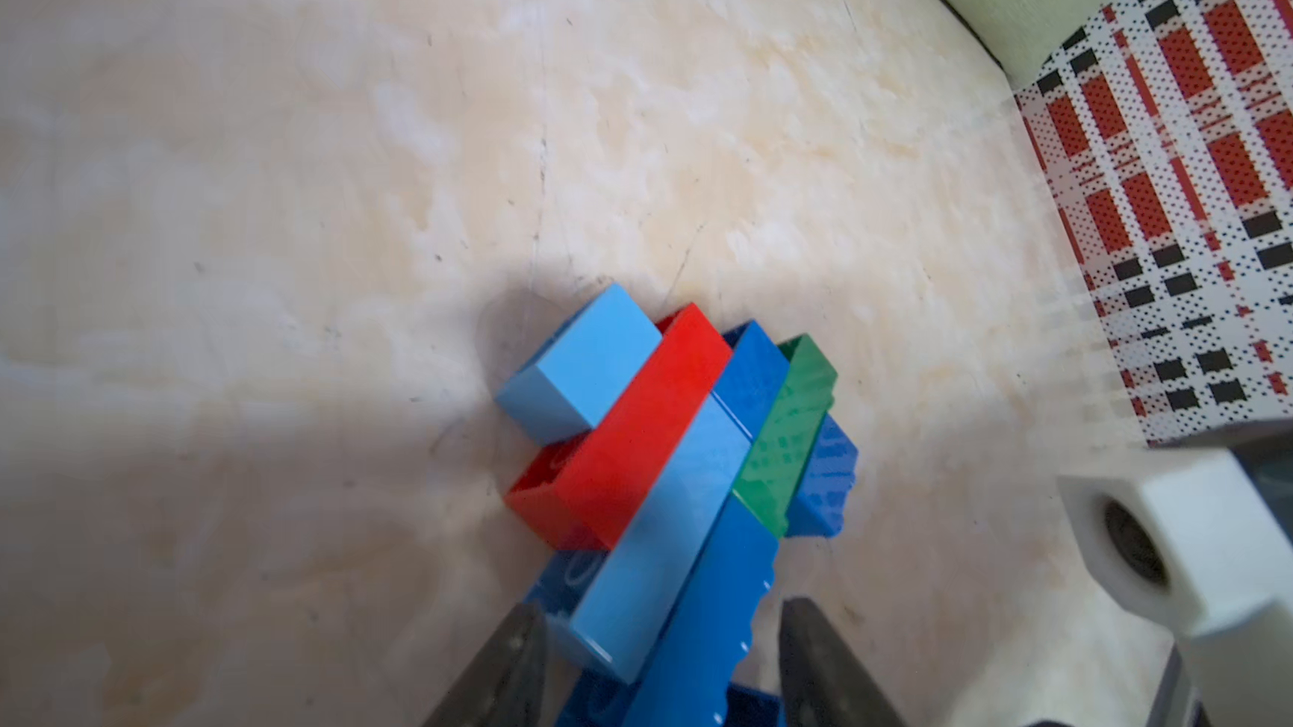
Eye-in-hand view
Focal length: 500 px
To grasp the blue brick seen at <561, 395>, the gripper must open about 0.8 in.
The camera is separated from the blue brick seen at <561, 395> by 4.5 in.
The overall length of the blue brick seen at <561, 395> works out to 1.6 in.
